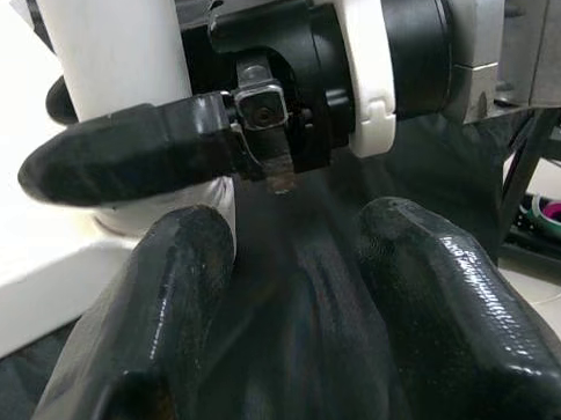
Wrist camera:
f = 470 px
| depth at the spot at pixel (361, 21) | 12 centimeters |
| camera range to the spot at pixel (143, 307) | 6 centimeters |
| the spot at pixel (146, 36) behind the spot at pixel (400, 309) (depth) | 4 centimeters |
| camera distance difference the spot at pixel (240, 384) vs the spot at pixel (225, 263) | 8 centimeters |
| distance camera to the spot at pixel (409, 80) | 14 centimeters |
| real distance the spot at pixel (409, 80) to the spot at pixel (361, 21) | 3 centimeters |
